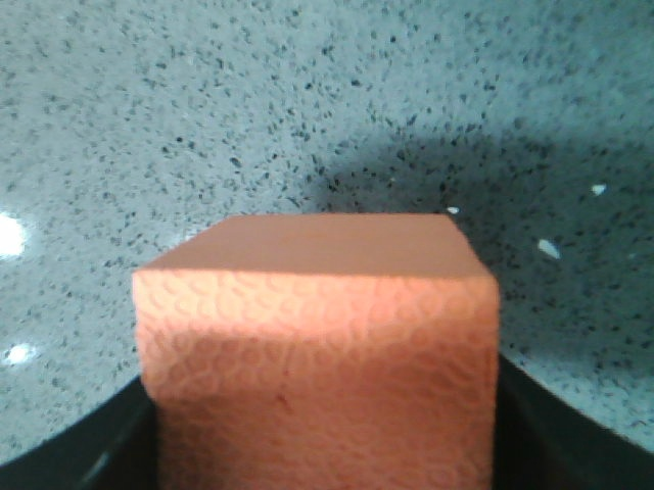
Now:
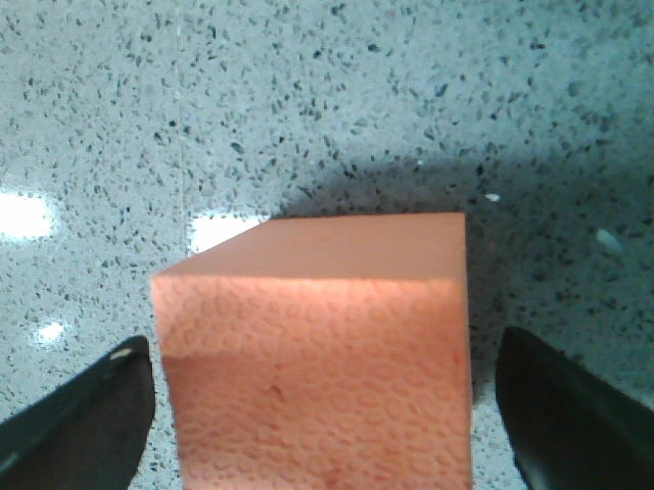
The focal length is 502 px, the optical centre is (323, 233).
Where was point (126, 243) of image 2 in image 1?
[129, 244]
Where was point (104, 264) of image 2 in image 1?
[107, 264]
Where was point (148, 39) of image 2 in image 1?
[163, 66]
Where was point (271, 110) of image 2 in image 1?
[267, 131]
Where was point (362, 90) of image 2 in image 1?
[345, 117]
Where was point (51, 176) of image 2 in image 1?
[64, 182]
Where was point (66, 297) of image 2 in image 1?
[69, 294]
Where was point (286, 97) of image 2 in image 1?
[281, 120]
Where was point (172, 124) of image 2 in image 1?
[179, 139]
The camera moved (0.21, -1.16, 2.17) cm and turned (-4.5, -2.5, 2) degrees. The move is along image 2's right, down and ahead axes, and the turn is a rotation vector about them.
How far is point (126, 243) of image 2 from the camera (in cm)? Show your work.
Same point in image 1: (129, 244)
Lens distortion: small
Without the rotation = (129, 244) rotated by (4.5, 2.5, -2) degrees = (153, 211)
Disparity in y = 211 - 243 = -32 px
Pixels from centre = 211 - 233 = -22 px
Depth = (focal length × move down - pixels from centre × move ahead) / disparity = (502 × (-1.16) - (-22) × 2.17) / (-32) = (-582.32 - (-47.74)) / (-32) = -534.58 / (-32) = 16.7 cm
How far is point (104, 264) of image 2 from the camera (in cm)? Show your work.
Same point in image 1: (107, 264)
Lens distortion: small
Without the rotation = (107, 264) rotated by (4.5, 2.5, -2) degrees = (133, 231)
Disparity in y = 231 - 264 = -33 px
Pixels from centre = 231 - 233 = -2 px
Depth = (focal length × move down - pixels from centre × move ahead) / disparity = (502 × (-1.16) - (-2) × 2.17) / (-33) = (-582.32 - (-4.34)) / (-33) = -577.98 / (-33) = 17.5 cm
